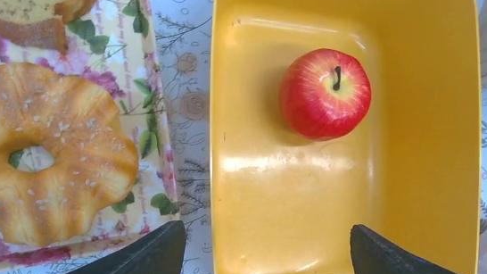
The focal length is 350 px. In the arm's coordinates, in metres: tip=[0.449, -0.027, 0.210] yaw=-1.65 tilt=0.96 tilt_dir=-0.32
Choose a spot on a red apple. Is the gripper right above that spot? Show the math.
Red apple: at (325, 96)
Going straight down, the gripper lands at: (203, 216)
Offset right in the image ~ 0.085 m
Offset up in the image ~ 0.098 m
Image right, in the arm's axes = (cos(yaw), sin(yaw)) = (cos(-1.65), sin(-1.65)) = (-0.079, -0.997)
Image up, in the arm's axes = (-sin(yaw), cos(yaw)) = (0.997, -0.079)
Move = offset right * image right + offset up * image up = 0.085 * (-0.079, -0.997) + 0.098 * (0.997, -0.079) = (0.091, -0.092) m
Goal = tip + move = (0.449, -0.027) + (0.091, -0.092) = (0.540, -0.119) m
Length of the move = sqrt(0.091**2 + (-0.092)**2) = 0.129 m
Lined up (within 0.02 m)? 0.129 >= 0.02, so no
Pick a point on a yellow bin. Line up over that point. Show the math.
Yellow bin: at (402, 176)
Going straight down, the gripper lands at: (203, 216)
Offset right in the image ~ 0.188 m
Offset up in the image ~ 0.040 m
Image right, in the arm's axes = (cos(yaw), sin(yaw)) = (cos(-1.65), sin(-1.65)) = (-0.079, -0.997)
Image up, in the arm's axes = (-sin(yaw), cos(yaw)) = (0.997, -0.079)
Move = offset right * image right + offset up * image up = 0.188 * (-0.079, -0.997) + 0.040 * (0.997, -0.079) = (0.025, -0.191) m
Goal = tip + move = (0.449, -0.027) + (0.025, -0.191) = (0.474, -0.218) m
Length of the move = sqrt(0.025**2 + (-0.191)**2) = 0.193 m
Lined up before the move (within 0.02 m)? 0.193 >= 0.02, so no
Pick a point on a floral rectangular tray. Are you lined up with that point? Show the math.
Floral rectangular tray: at (111, 40)
Going straight down, the gripper lands at: (203, 216)
Offset right in the image ~ -0.083 m
Offset up in the image ~ 0.150 m
Image right, in the arm's axes = (cos(yaw), sin(yaw)) = (cos(-1.65), sin(-1.65)) = (-0.079, -0.997)
Image up, in the arm's axes = (-sin(yaw), cos(yaw)) = (0.997, -0.079)
Move = offset right * image right + offset up * image up = -0.083 * (-0.079, -0.997) + 0.150 * (0.997, -0.079) = (0.156, 0.071) m
Goal = tip + move = (0.449, -0.027) + (0.156, 0.071) = (0.605, 0.044) m
Length of the move = sqrt(0.156**2 + 0.071**2) = 0.171 m
Lined up (within 0.02 m)? 0.171 >= 0.02, so no
